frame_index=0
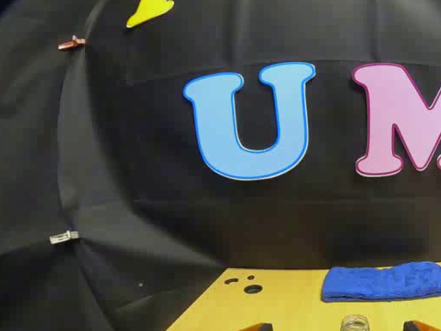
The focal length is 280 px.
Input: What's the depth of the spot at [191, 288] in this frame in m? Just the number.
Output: 0.793
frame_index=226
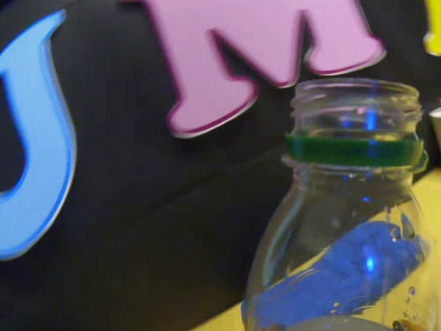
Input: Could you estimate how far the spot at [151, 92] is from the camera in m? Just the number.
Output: 0.311
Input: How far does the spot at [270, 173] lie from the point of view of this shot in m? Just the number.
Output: 0.361
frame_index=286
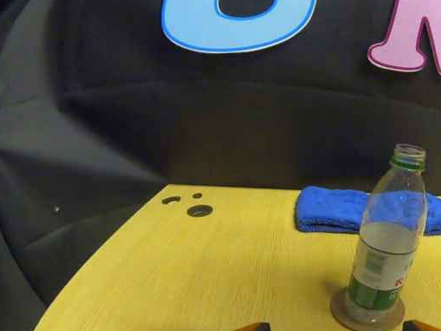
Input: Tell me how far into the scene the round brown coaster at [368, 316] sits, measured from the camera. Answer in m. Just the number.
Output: 0.211
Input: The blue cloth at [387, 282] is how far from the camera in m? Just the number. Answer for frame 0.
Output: 0.497
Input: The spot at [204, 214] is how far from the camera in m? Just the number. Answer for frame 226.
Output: 0.354
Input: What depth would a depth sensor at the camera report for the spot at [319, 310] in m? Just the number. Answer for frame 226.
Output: 0.062
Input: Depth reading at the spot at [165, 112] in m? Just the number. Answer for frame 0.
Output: 0.737
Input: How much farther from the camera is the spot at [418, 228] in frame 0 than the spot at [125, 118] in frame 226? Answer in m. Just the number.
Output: 0.211
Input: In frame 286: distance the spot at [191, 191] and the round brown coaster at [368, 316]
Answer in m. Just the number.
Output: 0.475
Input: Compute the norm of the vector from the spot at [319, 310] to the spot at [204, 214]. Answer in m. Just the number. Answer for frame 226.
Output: 0.297
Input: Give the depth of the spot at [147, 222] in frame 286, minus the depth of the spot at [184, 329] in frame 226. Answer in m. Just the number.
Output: 0.118
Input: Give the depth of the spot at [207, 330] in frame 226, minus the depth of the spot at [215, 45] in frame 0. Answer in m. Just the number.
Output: -0.280
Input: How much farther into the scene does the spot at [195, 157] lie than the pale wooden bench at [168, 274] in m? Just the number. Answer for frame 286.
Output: 0.232
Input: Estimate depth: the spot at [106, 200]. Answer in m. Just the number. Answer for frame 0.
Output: 0.804
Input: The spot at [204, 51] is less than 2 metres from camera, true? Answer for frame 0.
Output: yes
